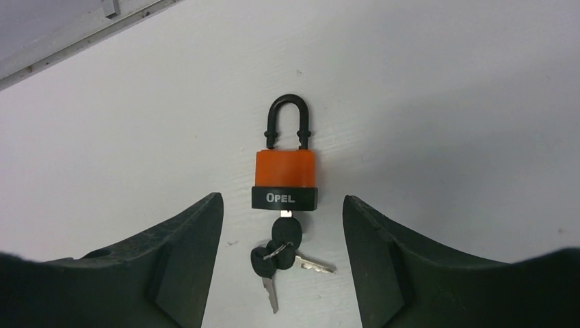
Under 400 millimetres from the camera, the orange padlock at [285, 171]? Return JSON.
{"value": true}

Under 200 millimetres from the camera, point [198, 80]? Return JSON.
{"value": false}

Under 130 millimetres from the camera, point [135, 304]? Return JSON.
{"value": true}

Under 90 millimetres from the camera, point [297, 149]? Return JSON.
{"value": false}

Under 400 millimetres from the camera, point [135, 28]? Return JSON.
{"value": true}

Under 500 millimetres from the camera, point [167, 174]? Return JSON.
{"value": true}

